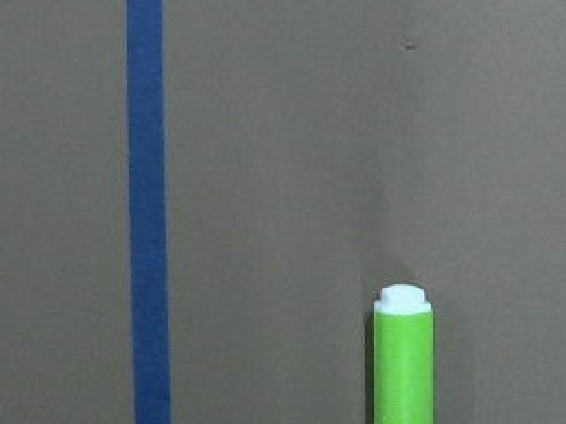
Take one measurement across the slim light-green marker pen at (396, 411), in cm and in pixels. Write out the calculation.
Real size ≈ 1.6 cm
Edges: (373, 411), (434, 411)
Size in pixels = 434 − 373 = 61 px
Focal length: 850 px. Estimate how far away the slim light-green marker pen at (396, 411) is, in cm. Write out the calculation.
Distance from the camera = focal length × real size / size in pixels = 850 × 1.6 / 61 = 22.3 cm
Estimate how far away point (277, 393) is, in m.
0.232
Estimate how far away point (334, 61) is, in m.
0.238
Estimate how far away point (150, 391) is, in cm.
23.2
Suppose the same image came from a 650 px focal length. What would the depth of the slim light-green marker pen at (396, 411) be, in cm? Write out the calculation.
Distance from the camera = focal length × real size / size in pixels = 650 × 1.6 / 61 = 17.0 cm
